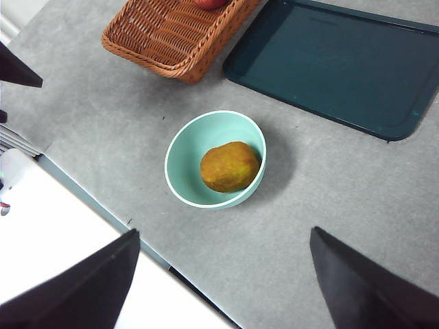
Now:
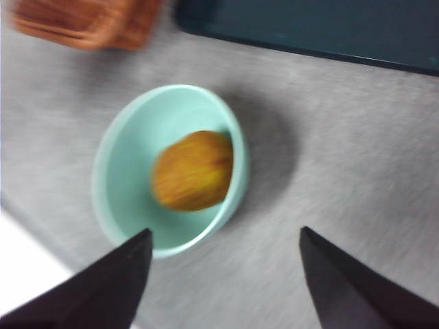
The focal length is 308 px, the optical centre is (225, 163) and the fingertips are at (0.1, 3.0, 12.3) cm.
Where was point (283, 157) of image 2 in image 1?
[285, 170]
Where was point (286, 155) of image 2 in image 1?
[287, 168]
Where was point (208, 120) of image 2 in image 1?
[243, 137]
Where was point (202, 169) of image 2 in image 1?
[238, 163]
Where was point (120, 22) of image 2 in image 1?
[193, 63]
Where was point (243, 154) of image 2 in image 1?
[265, 159]
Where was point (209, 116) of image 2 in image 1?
[244, 134]
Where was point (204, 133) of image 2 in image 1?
[241, 143]
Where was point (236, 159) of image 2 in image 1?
[262, 161]
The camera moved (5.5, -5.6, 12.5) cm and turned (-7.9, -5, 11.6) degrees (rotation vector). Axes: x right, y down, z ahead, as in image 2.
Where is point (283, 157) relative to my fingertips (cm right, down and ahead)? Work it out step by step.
Same point in image 1: (285, 170)
Lens distortion: small
Without the rotation = (285, 170) rotated by (7.9, 5, -11.6) degrees = (310, 112)
Parallax in y = 112 − 157 = -45 px
Pixels from centre = 112 − 163 = -51 px
Depth = (focal length × move down − pixels from centre × move ahead) ÷ parallax = (308 × (-5.6) − (-51) × 12.5) ÷ (-45) = (-1724.8 − (-637.5)) ÷ (-45) = -1087.3 ÷ (-45) = 24.2 cm
Right of the camera = (x − centre x) × depth ÷ focal length = (283 − 225) × 24.2 ÷ 308 = 4.6 cm
Down from the camera = (y − centre y) × depth ÷ focal length = (157 − 163) × 24.2 ÷ 308 = -0.5 cm
Offset = (right, down, depth) − fingertips = (4.6, -0.5, 24.2) − (0.1, 3.0, 12.3) = (4.5, -3.5, 11.9) cm
If I closed now, would that point be between the fingertips? no
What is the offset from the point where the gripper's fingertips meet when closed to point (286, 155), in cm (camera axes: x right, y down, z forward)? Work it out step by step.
Same point in image 1: (287, 168)
Lens distortion: small
Without the rotation = (287, 168) rotated by (7.9, 5, -11.6) degrees = (312, 109)
Parallax in y = 109 − 155 = -46 px
Pixels from centre = 109 − 163 = -54 px
Depth = (focal length × move down − pixels from centre × move ahead) ÷ parallax = (308 × (-5.6) − (-54) × 12.5) ÷ (-46) = (-1724.8 − (-675)) ÷ (-46) = -1049.8 ÷ (-46) = 22.8 cm
Right of the camera = (x − centre x) × depth ÷ focal length = (286 − 225) × 22.8 ÷ 308 = 4.5 cm
Down from the camera = (y − centre y) × depth ÷ focal length = (155 − 163) × 22.8 ÷ 308 = -0.6 cm
Offset = (right, down, depth) − fingertips = (4.5, -0.6, 22.8) − (0.1, 3.0, 12.3) = (4.4, -3.6, 10.5) cm
If I closed now, would that point be between the fingertips? no
